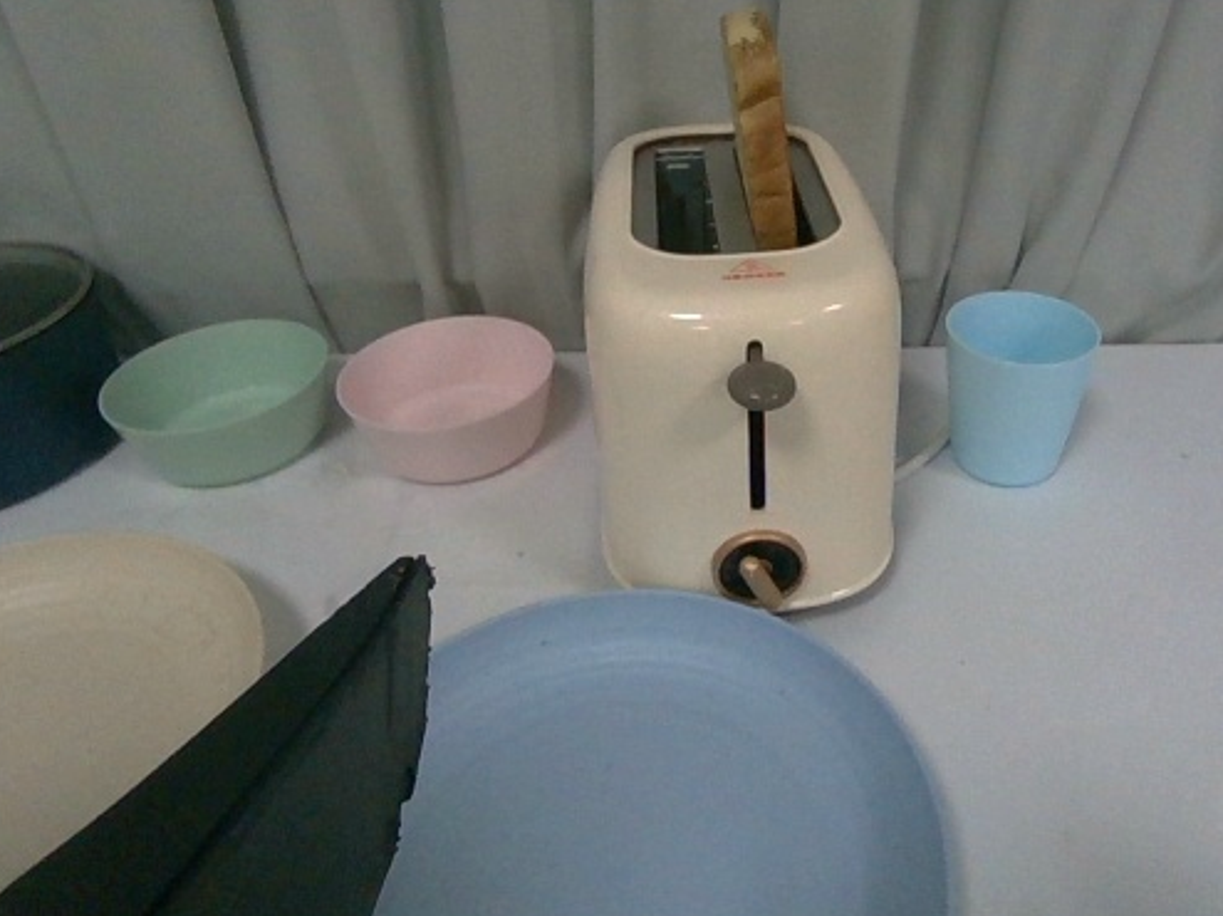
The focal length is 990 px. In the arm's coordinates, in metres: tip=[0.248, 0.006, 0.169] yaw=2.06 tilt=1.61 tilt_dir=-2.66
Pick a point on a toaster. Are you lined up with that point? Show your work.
Toaster: pixel (743, 365)
Going straight down, the gripper lands: below the image
Error right in the image ≈ 0.000 m
Error up in the image ≈ 0.237 m
Image right, in the arm's axes = (cos(yaw), sin(yaw)) = (cos(2.06), sin(2.06)) = (-0.470, 0.883)
Image up, in the arm's axes = (-sin(yaw), cos(yaw)) = (-0.883, -0.470)
Move = error right * image right + error up * image up = 0.000 * (-0.470, 0.883) + 0.237 * (-0.883, -0.470) = (-0.209, -0.111) m
Target = tip + move = (0.248, 0.006) + (-0.209, -0.111) = (0.039, -0.105) m
Distance to move = sqrt((-0.209)^2 + (-0.111)^2) = 0.237 m
Lined up (within 0.02 m)? 0.237 >= 0.02, so no
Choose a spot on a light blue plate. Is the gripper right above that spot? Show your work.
Light blue plate: pixel (644, 756)
Going straight down, the gripper lands: below the image
Error right in the image ≈ -0.041 m
Error up in the image ≈ 0.180 m
Image right, in the arm's axes = (cos(yaw), sin(yaw)) = (cos(2.06), sin(2.06)) = (-0.470, 0.883)
Image up, in the arm's axes = (-sin(yaw), cos(yaw)) = (-0.883, -0.470)
Move = error right * image right + error up * image up = -0.041 * (-0.470, 0.883) + 0.180 * (-0.883, -0.470) = (-0.140, -0.121) m
Target = tip + move = (0.248, 0.006) + (-0.140, -0.121) = (0.108, -0.115) m
Distance to move = sqrt((-0.140)^2 + (-0.121)^2) = 0.185 m
Lined up (within 0.02 m)? 0.185 >= 0.02, so no
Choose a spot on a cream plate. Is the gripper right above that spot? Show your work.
Cream plate: pixel (77, 652)
Going straight down, the gripper lands: below the image
Error right in the image ≈ -0.292 m
Error up in the image ≈ 0.235 m
Image right, in the arm's axes = (cos(yaw), sin(yaw)) = (cos(2.06), sin(2.06)) = (-0.470, 0.883)
Image up, in the arm's axes = (-sin(yaw), cos(yaw)) = (-0.883, -0.470)
Move = error right * image right + error up * image up = -0.292 * (-0.470, 0.883) + 0.235 * (-0.883, -0.470) = (-0.070, -0.368) m
Target = tip + move = (0.248, 0.006) + (-0.070, -0.368) = (0.178, -0.362) m
Distance to move = sqrt((-0.070)^2 + (-0.368)^2) = 0.375 m
Lined up (within 0.02 m)? 0.375 >= 0.02, so no
